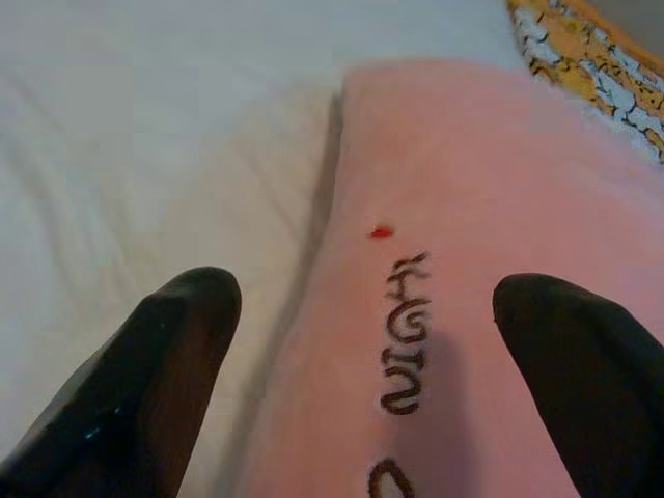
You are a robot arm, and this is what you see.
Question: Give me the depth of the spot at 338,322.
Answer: About 6.1 inches

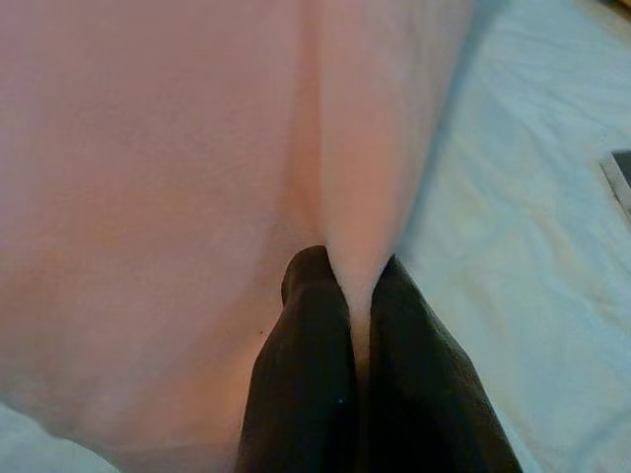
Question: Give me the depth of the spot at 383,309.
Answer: About 2.6 inches

